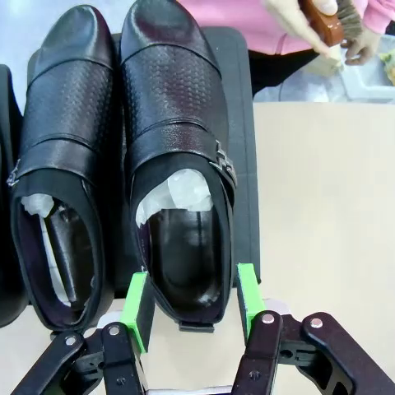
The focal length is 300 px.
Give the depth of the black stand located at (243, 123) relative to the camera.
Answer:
~26.5 centimetres
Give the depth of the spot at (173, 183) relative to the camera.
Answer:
~16.8 centimetres
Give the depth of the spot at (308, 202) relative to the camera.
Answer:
~36.4 centimetres
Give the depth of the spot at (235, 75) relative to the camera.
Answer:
~25.7 centimetres
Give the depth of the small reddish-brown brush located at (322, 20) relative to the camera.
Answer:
~24.5 centimetres
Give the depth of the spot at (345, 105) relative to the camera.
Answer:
~38.4 centimetres
